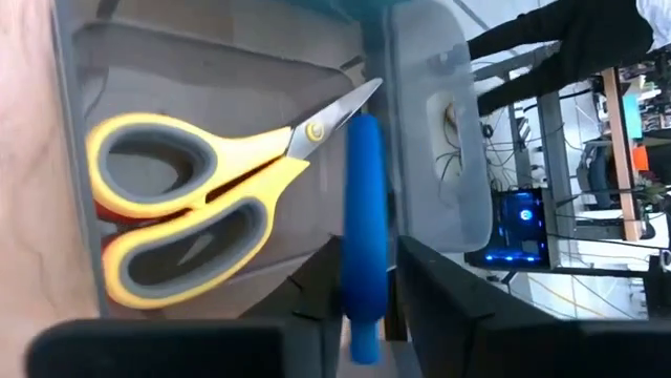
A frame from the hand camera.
left or right for the scissors at (245, 168)
Left

How far the fingers are from the grey blade at (333, 116)? Round it. Don't use digits.
Thirteen centimetres

If the hand keeps moving straight where it points, how far until the fingertips are level with the scissors at (245, 168)? Round it. Don't use digits.
Seven centimetres

